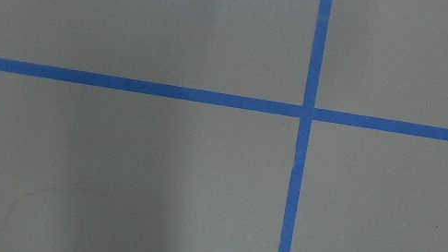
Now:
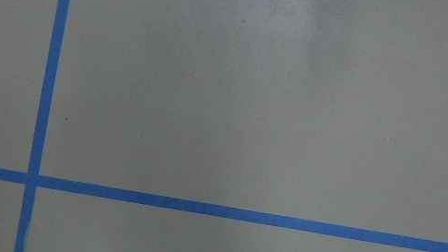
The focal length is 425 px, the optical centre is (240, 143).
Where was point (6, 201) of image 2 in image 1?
out of view
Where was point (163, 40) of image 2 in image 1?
out of view
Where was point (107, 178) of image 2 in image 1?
out of view
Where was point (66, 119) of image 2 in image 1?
out of view
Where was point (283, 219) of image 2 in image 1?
[88, 75]
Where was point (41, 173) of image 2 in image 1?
out of view
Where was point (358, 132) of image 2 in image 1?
out of view
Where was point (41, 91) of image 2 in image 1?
out of view
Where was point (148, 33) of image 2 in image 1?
out of view
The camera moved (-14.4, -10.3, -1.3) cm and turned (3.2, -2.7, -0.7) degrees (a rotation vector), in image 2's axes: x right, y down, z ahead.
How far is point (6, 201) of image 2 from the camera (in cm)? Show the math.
Same point in image 1: out of view, so can't triangulate
Depth ≈ 36.9 cm
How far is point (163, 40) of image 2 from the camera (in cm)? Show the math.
Same point in image 1: out of view, so can't triangulate
Depth ≈ 36.8 cm
